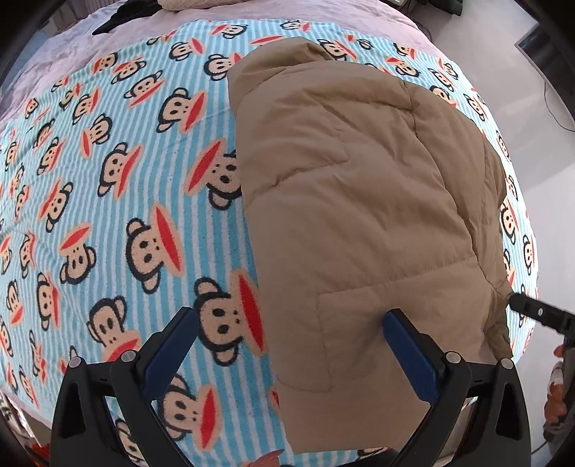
Guess how far the spot at pixel (195,233) is from the lens. Use centimeters. Just the number. Answer: 20.1
So how far away from us is the spot at pixel (155,110) in this picture (centimeters)? Just the number. Answer: 22.3
Would you say the blue striped monkey-print blanket located at (125,179) lies more than 9 centimetres from where the camera is? If it isn't there, say "missing". Answer: yes
Please determine whether the spot at pixel (127,292) is closer to the camera than the tan puffy jacket located at (359,215). If it isn't there, say "missing". Answer: no
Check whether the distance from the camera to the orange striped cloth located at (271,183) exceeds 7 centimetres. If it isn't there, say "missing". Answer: missing
